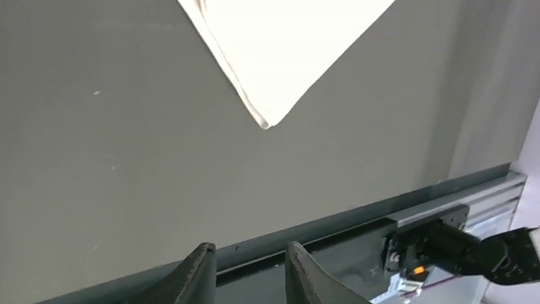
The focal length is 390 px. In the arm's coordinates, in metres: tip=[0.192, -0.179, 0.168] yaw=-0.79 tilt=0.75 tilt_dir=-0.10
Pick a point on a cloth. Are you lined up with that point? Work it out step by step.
Cloth: pixel (275, 24)
Where the gripper would land if lowered straight down: (120, 156)
Offset right in the image ≈ 0.130 m
Offset up in the image ≈ 0.084 m
Image right, in the arm's axes = (cos(yaw), sin(yaw)) = (cos(-0.79), sin(-0.79)) = (0.704, -0.710)
Image up, in the arm's axes = (-sin(yaw), cos(yaw)) = (0.710, 0.704)
Move = offset right × image right + offset up × image up = 0.130 × (0.704, -0.710) + 0.084 × (0.710, 0.704) = (0.151, -0.033) m
Goal = tip + move = (0.192, -0.179) + (0.151, -0.033) = (0.343, -0.212) m
Length of the move = √(0.151² + (-0.033)²) = 0.155 m
Lined up (within 0.02 m)? 0.155 ≥ 0.02, so no
